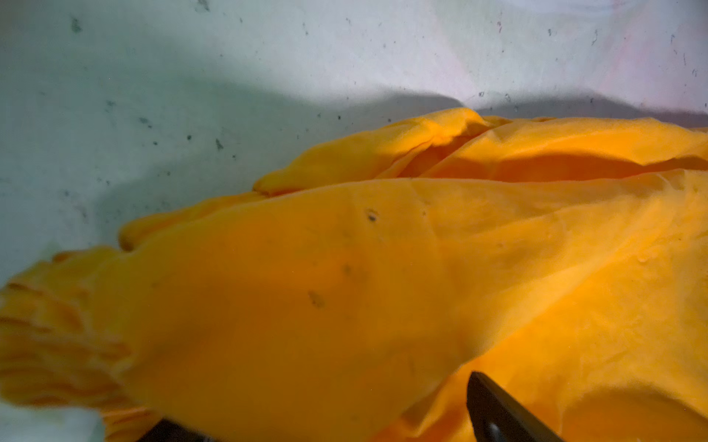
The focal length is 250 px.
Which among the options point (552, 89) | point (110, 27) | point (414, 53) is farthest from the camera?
point (552, 89)

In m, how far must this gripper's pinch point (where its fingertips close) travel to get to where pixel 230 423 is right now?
0.042

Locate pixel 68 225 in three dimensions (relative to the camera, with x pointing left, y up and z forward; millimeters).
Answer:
(89, 5, 80)

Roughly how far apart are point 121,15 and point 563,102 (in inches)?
8.96

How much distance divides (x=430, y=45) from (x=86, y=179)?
14.7cm

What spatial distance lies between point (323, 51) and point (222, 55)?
38 millimetres

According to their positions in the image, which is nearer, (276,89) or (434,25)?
(276,89)

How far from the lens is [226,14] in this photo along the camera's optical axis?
8.7 cm

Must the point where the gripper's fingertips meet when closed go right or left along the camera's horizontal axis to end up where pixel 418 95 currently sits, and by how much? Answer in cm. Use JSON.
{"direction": "right", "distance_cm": 3.6}

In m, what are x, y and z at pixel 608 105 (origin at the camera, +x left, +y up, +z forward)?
(-0.192, 0.092, 0.181)

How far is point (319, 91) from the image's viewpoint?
102 millimetres

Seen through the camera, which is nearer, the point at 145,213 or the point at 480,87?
the point at 145,213

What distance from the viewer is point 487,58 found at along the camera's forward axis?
133 mm

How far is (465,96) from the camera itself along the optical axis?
0.427 ft

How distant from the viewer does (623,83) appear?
7.21 inches

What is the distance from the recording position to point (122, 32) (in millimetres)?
78

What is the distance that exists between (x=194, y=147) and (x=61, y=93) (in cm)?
3.6

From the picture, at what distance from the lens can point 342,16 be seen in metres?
0.102

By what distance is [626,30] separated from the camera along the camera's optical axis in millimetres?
175

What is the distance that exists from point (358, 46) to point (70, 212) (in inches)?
4.69

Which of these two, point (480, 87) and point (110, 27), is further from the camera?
point (480, 87)

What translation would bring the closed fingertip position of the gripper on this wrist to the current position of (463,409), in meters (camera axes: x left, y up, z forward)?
(-0.065, -0.034, 0.039)

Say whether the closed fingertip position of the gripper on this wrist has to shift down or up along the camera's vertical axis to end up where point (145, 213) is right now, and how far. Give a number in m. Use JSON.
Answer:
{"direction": "up", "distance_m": 0.060}

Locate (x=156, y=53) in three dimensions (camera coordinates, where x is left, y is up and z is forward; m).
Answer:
(0.062, 0.058, 0.082)

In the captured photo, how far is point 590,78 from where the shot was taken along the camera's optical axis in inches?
6.61

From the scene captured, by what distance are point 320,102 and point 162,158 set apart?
62 mm

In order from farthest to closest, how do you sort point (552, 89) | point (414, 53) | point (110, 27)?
1. point (552, 89)
2. point (414, 53)
3. point (110, 27)
